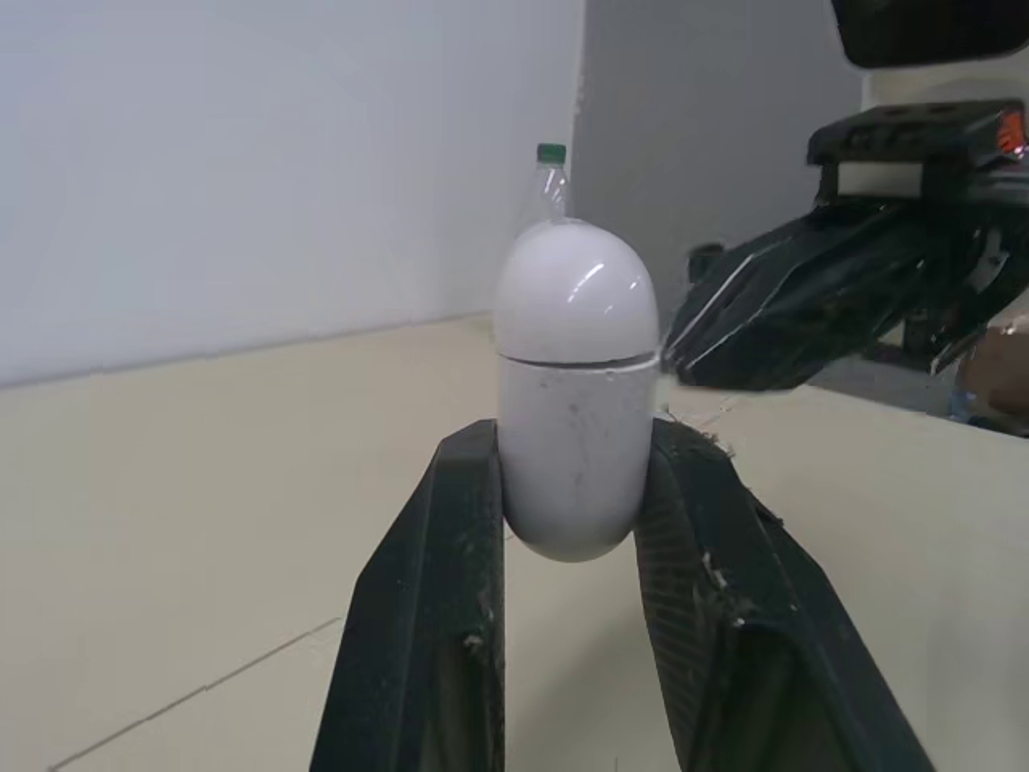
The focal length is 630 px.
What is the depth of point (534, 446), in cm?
8.0
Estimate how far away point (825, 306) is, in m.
0.124
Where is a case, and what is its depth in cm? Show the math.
Position in the image: (573, 394)
Opposite edges: (575, 221), (575, 562)
Apparent size = 562 − 221 = 341 px
Actual size ≈ 4.5 cm
Depth = focal length × actual size ÷ apparent size = 630 × 4.5 ÷ 341 = 8.3 cm
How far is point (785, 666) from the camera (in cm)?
5.8
